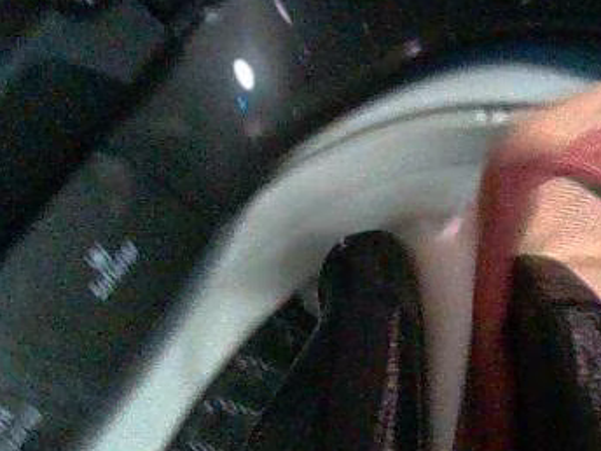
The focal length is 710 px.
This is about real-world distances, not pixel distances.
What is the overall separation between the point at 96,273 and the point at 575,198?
31.1cm

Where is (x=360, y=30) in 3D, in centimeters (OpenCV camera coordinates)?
(3.1, -9.8, 35.5)

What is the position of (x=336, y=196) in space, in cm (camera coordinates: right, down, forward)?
(1.9, -1.5, 36.1)

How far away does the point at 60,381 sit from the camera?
39.4cm

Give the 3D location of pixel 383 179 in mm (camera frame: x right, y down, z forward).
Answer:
(41, -23, 347)

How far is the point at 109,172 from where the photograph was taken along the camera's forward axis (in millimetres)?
362

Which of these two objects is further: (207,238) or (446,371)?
(207,238)

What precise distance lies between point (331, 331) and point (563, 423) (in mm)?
25

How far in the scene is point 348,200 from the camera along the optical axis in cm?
36.1

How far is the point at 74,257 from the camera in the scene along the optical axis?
14.52 inches

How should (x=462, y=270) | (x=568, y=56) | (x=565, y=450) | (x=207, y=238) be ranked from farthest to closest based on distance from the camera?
(x=207, y=238)
(x=568, y=56)
(x=462, y=270)
(x=565, y=450)

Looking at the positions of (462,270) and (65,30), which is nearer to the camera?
(462,270)

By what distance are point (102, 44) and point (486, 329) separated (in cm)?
28.2

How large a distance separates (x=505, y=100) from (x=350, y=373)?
0.808ft

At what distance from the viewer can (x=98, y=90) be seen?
1.093ft

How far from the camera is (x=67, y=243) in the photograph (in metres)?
0.363

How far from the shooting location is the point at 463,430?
0.076 m

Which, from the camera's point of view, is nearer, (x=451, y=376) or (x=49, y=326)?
(x=451, y=376)

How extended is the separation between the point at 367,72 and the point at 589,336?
1.003 ft

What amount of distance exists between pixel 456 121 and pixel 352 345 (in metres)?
0.251

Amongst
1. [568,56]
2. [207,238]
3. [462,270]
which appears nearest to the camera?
[462,270]

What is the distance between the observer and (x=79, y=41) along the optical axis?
1.043 ft

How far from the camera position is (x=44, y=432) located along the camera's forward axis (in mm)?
400
